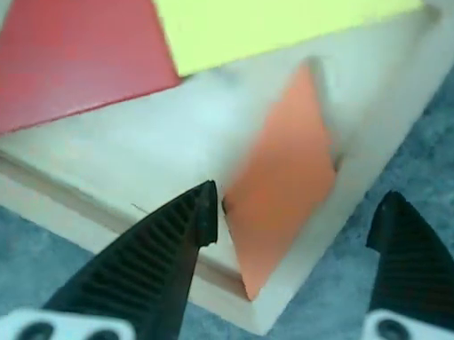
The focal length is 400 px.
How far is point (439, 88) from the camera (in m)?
0.125
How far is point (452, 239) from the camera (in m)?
0.135
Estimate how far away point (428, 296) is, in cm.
8.2
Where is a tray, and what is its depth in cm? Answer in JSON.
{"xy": [449, 33], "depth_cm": 11.7}
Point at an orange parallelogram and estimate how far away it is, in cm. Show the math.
Location: (285, 183)
Endpoints: (243, 155), (322, 204)
Span in the image = √((322 − 243)² + (204 − 155)²) = 93 px
Physical span ≈ 3.1 cm
Distance from the camera = focal length × physical span ÷ span in the image = 400 × 3.1 ÷ 93 = 13.3 cm
